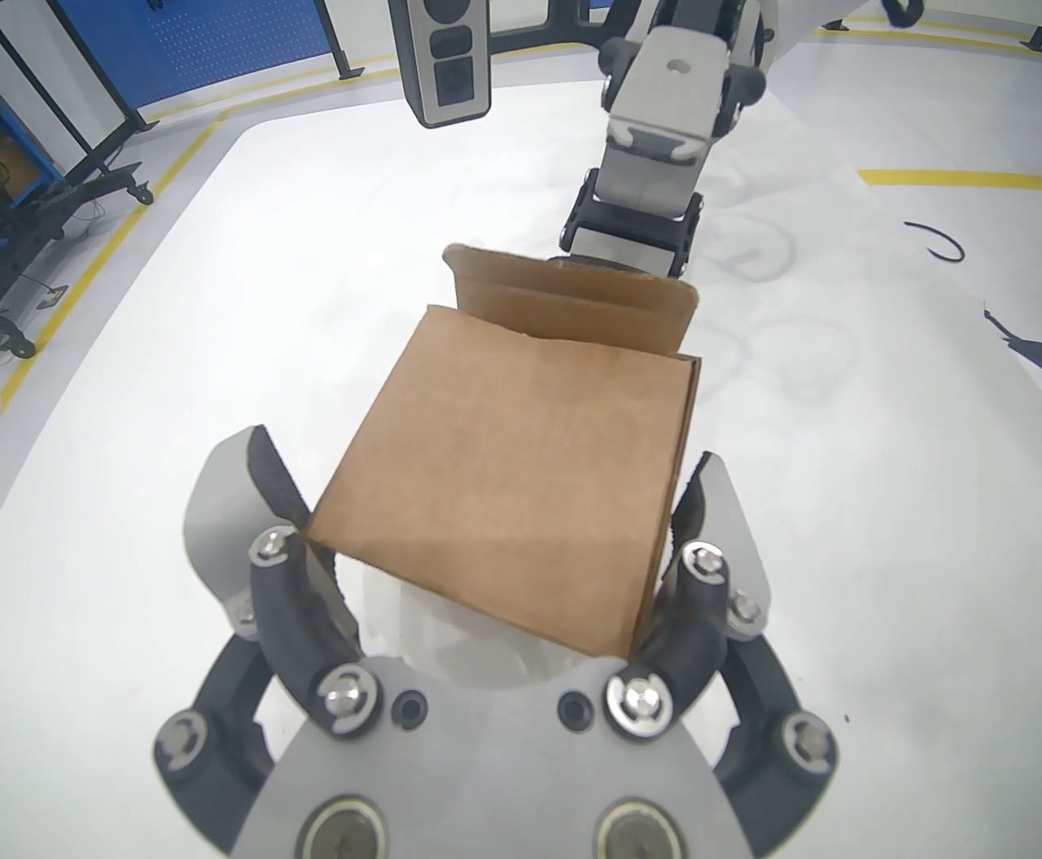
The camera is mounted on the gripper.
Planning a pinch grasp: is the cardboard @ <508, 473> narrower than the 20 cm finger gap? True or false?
True.

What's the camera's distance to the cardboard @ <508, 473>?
10.0 cm.

